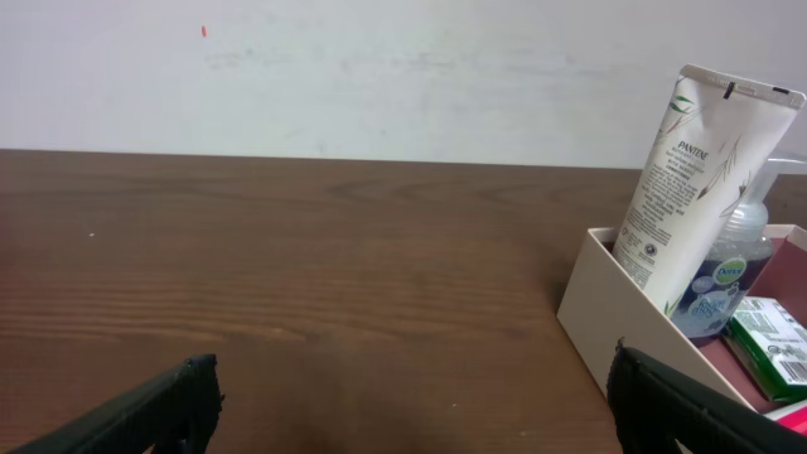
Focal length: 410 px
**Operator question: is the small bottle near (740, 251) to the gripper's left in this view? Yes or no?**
No.

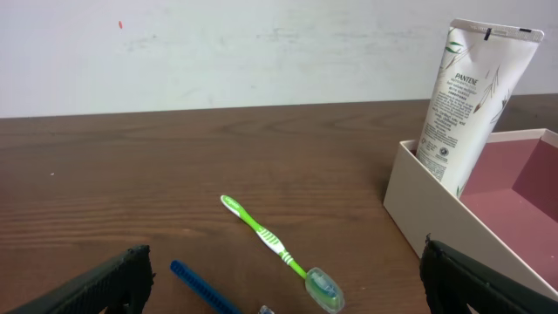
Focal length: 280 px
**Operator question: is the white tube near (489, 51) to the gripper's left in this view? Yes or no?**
No.

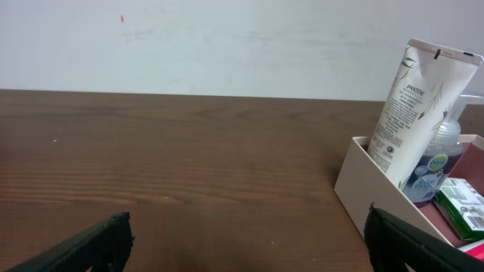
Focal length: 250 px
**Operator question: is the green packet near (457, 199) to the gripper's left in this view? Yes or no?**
No.

